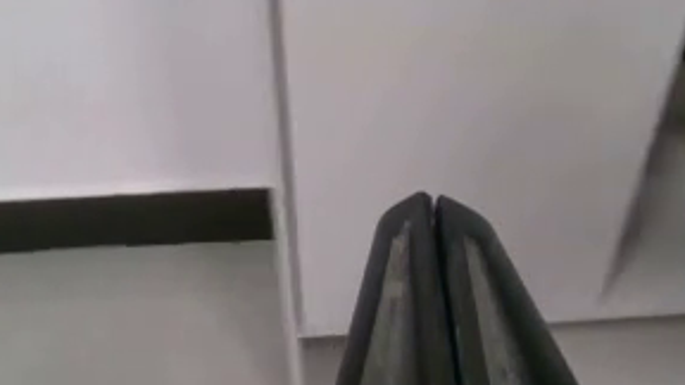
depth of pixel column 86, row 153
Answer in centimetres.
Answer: 75.7 cm from the camera.
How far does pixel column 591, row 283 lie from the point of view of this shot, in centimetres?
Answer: It's about 58.5 cm away.
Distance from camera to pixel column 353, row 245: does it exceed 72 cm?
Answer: No.
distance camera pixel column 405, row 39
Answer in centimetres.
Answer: Roughly 43.9 cm from the viewpoint.
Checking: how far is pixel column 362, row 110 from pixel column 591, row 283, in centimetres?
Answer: About 24.8 cm, straight-line.
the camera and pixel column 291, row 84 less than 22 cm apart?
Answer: No.
